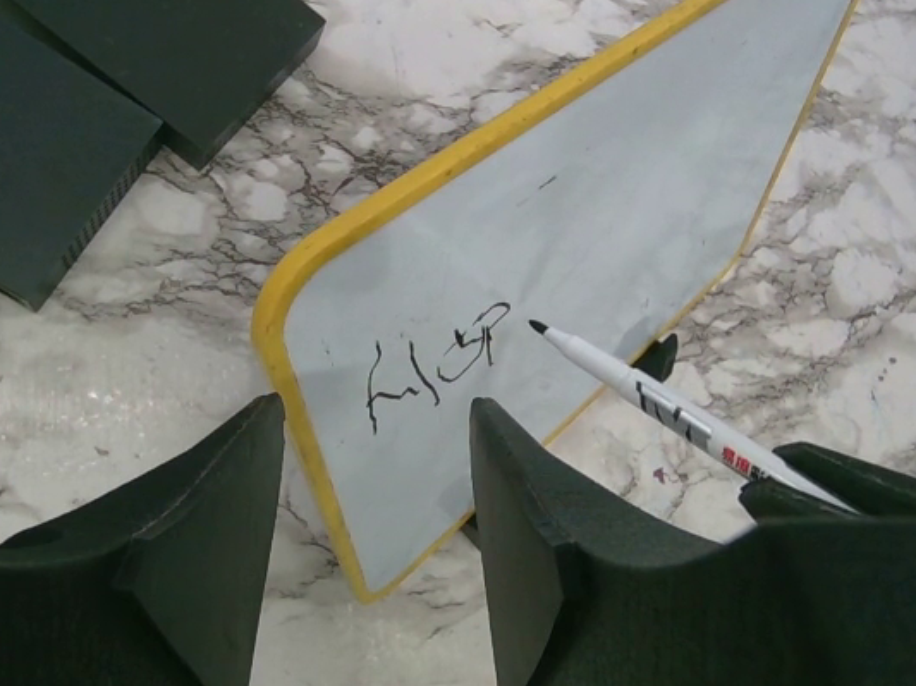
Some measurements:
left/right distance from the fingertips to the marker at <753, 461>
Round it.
Estimate: 10 centimetres to the right.
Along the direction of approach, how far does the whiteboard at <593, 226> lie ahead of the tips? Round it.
9 centimetres along the approach axis.
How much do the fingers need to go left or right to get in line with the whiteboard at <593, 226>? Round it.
Maybe 7 centimetres to the right.
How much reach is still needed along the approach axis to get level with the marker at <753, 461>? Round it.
About 1 centimetre.
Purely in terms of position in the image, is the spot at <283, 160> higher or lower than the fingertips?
In the image, the spot at <283, 160> appears higher than the fingertips.
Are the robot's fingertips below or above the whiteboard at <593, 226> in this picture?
In the picture, the robot's fingertips are below the whiteboard at <593, 226>.
